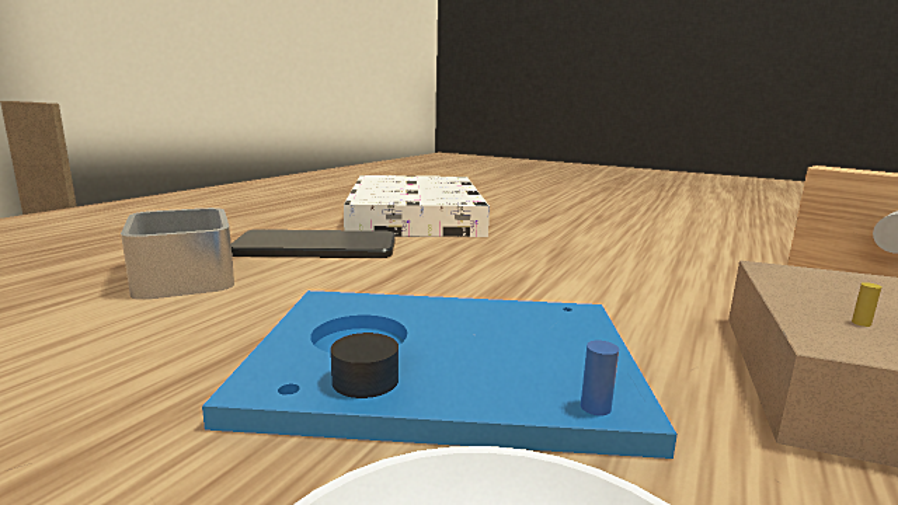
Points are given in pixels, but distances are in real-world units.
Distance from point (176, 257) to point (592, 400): 282 mm
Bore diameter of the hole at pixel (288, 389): 9 mm
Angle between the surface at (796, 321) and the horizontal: 0°
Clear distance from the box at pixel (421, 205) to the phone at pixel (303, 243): 5 mm
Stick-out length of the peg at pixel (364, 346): 16 mm
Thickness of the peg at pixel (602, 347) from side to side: 13 mm
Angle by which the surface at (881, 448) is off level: 90°
